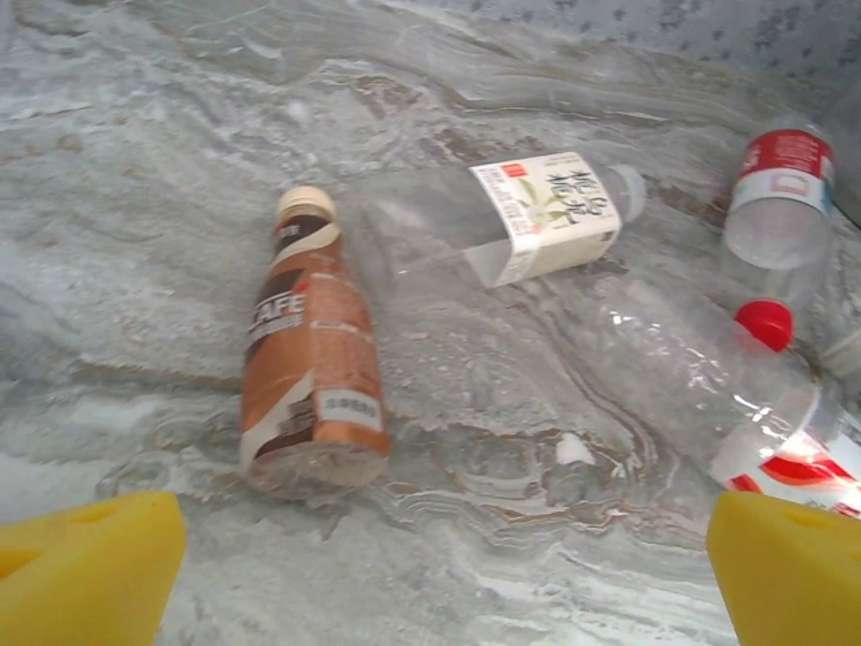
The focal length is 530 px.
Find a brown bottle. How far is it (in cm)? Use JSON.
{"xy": [315, 440], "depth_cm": 19.1}
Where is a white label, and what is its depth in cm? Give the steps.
Position in the image: (557, 211)
Edges: (524, 159), (552, 270)
Size in pixels = sqrt((552 - 524)^2 + (270 - 159)^2) = 114 px
True size: about 6.8 cm
Distance = focal length * true size / size in pixels = 530 * 6.8 / 114 = 31.6 cm
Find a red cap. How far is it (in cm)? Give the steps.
Position in the image: (767, 319)
Edges: (749, 303), (790, 341)
Size in pixels = sqrt((790 - 749)^2 + (341 - 303)^2) = 56 px
True size: about 3.1 cm
Distance = focal length * true size / size in pixels = 530 * 3.1 / 56 = 29.3 cm
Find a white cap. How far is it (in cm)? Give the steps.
Position in the image: (635, 187)
Edges: (625, 164), (636, 217)
Size in pixels = sqrt((636 - 625)^2 + (217 - 164)^2) = 54 px
True size: about 3.5 cm
Distance = focal length * true size / size in pixels = 530 * 3.5 / 54 = 34.4 cm
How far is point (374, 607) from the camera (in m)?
0.224
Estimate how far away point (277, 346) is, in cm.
21.6
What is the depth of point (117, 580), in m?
0.077
